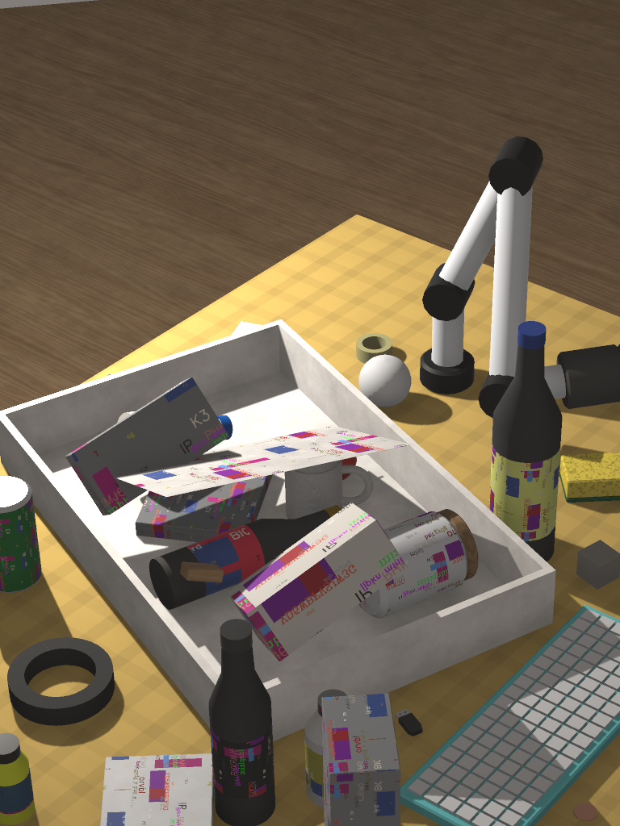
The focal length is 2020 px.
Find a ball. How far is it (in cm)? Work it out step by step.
Position in the image: (385, 381)
Endpoints: (367, 362), (404, 399)
Span in the image = √((404 − 367)² + (399 − 362)²) = 52 px
Actual span ≈ 6.6 cm
Distance = focal length × actual span ÷ span in the image = 2020 × 6.6 ÷ 52 = 256.4 cm
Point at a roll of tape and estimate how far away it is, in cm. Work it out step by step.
Position in the image: (64, 705)
Endpoints: (9, 688), (113, 674)
Span in the image = √((113 − 9)² + (688 − 674)²) = 105 px
Actual span ≈ 11.0 cm
Distance = focal length × actual span ÷ span in the image = 2020 × 11.0 ÷ 105 = 211.6 cm
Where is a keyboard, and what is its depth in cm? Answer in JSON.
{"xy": [529, 733], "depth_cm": 206.6}
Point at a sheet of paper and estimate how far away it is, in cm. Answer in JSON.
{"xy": [261, 460], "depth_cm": 229.3}
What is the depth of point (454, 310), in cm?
252.5
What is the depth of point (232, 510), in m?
2.371
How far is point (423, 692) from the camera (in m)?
2.143
